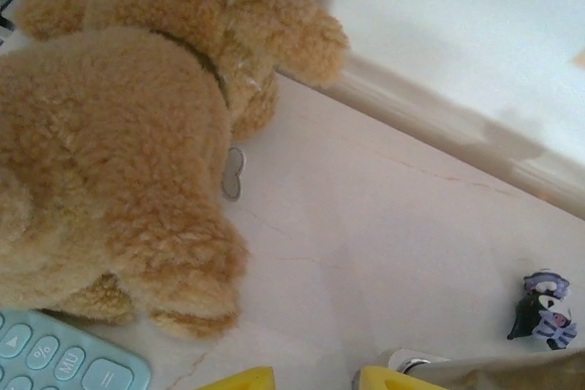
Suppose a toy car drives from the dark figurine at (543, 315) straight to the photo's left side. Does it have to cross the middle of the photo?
yes
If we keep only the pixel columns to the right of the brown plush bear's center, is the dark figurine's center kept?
yes
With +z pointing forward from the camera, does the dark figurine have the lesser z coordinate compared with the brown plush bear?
no
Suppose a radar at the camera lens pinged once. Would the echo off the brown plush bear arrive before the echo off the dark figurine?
yes
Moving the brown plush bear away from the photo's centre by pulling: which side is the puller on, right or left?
left
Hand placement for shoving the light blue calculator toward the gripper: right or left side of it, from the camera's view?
left
